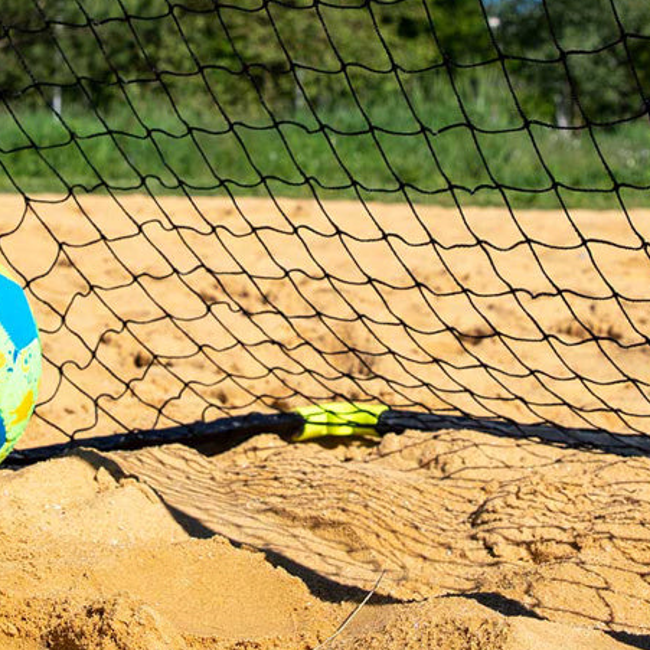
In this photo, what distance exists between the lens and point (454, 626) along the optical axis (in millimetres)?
2175

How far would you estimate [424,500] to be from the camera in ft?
10.4

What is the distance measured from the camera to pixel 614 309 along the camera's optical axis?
16.6 feet

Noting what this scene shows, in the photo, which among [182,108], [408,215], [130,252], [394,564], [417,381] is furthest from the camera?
[182,108]

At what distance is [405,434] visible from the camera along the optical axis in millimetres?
3652

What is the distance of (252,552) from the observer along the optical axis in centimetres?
276

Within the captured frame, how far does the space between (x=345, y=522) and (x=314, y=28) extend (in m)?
18.8

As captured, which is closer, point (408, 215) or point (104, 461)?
point (104, 461)

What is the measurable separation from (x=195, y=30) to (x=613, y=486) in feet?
57.2

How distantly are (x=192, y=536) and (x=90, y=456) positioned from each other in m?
0.64

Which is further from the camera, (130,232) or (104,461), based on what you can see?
(130,232)

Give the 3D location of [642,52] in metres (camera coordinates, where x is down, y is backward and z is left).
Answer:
(-4.45, -20.47, -5.21)

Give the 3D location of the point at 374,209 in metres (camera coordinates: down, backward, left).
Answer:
(-0.76, -8.47, -0.32)

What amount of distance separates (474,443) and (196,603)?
4.03 feet

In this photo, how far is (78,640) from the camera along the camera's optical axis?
2.23 metres

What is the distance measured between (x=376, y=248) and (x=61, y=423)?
292 cm

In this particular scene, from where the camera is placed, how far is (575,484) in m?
3.14

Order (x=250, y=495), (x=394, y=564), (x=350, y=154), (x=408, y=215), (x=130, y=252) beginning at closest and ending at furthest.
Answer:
1. (x=394, y=564)
2. (x=250, y=495)
3. (x=130, y=252)
4. (x=408, y=215)
5. (x=350, y=154)

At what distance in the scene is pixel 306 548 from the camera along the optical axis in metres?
2.84

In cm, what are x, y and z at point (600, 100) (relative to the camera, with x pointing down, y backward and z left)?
(-404, -2267, -497)

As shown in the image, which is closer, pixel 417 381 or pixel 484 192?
pixel 417 381

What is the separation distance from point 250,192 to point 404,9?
17.2 m

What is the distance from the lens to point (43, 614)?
7.72 ft
